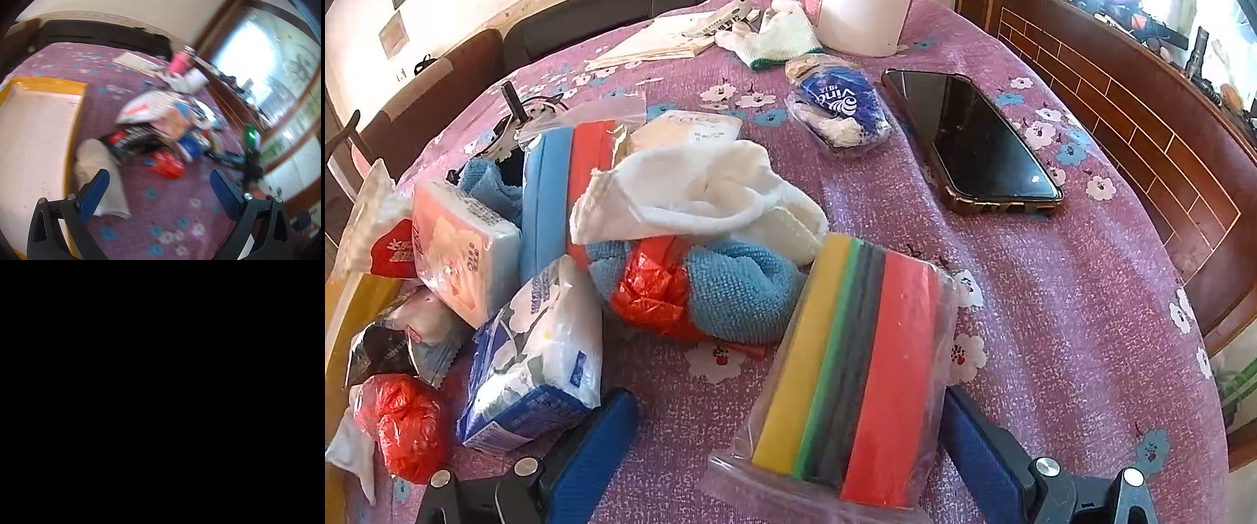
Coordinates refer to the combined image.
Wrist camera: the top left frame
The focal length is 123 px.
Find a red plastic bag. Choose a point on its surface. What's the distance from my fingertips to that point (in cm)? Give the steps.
Where the fingertips would meet: pixel (159, 166), depth ≈ 13.1 cm
Red plastic bag: pixel (166, 165), depth ≈ 19.1 cm
Ahead = object depth − fingertip depth = 19.1 − 13.1 = 6.0 cm
Right of the fingertips ≈ 1.1 cm
Down from the fingertips ≈ 1.4 cm
Distance = √(ahead² + right² + down²) = √(6.0² + 1.1² + 1.4²) = 6.3 cm
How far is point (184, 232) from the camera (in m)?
0.155
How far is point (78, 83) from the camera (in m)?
0.196
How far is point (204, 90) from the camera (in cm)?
58.4
